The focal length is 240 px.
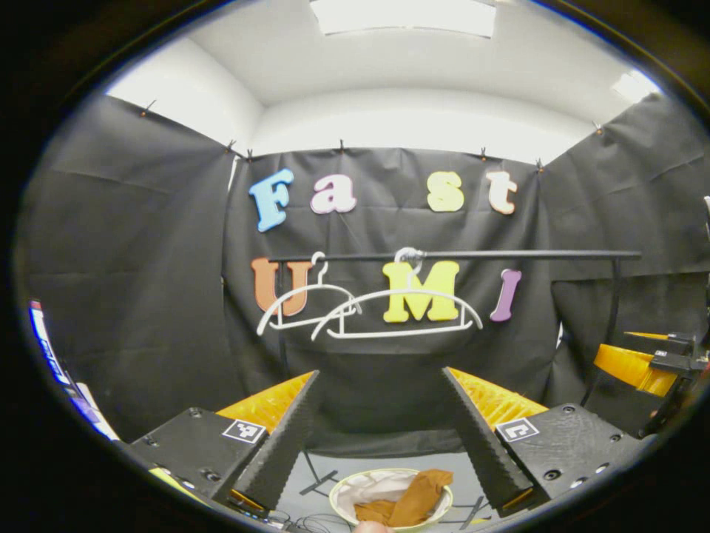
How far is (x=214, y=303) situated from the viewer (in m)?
0.895

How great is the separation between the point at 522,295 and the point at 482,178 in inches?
23.54

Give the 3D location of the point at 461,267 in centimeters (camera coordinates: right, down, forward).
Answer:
(40.2, 0.4, 85.0)

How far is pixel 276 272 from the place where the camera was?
0.957 meters

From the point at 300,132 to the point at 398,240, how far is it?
1.249 meters

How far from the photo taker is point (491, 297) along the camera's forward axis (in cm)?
80.9

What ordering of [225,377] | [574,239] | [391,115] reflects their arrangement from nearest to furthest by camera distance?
[574,239], [225,377], [391,115]

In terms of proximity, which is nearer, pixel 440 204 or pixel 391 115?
pixel 440 204

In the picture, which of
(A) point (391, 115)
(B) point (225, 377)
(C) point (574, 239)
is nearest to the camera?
(C) point (574, 239)

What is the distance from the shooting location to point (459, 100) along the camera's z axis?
3.992 ft

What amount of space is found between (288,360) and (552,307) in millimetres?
1147

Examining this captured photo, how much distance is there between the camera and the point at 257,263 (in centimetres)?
95.6

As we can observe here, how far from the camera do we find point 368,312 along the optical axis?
89.4cm

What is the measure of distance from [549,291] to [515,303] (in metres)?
0.176

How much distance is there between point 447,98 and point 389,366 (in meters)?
1.980

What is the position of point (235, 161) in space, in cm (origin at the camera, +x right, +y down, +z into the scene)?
(-67.5, -64.2, 106.4)

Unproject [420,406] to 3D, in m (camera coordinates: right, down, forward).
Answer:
(0.257, 0.687, 0.834)

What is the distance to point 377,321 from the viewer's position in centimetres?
88.5

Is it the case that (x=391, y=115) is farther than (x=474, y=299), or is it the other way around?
(x=391, y=115)

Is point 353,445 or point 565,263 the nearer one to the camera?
point 565,263

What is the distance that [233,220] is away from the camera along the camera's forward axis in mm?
990

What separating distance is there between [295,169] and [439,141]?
0.703 metres

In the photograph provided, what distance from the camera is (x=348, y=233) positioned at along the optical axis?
95.2 centimetres
